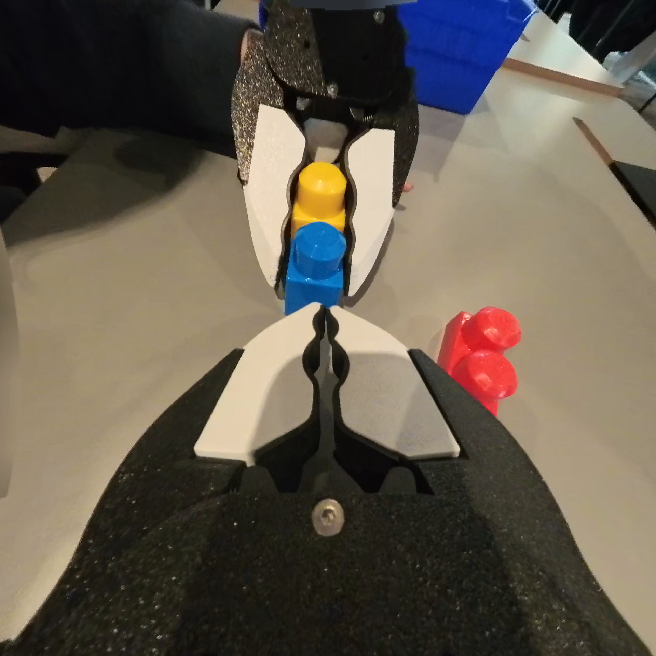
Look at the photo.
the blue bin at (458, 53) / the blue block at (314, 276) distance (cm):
38.1
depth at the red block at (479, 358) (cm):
14.3
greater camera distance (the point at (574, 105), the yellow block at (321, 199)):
point at (574, 105)
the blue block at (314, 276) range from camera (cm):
14.7
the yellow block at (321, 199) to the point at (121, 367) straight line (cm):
14.0
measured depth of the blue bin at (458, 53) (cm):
32.4
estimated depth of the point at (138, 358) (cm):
15.2
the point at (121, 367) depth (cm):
14.8
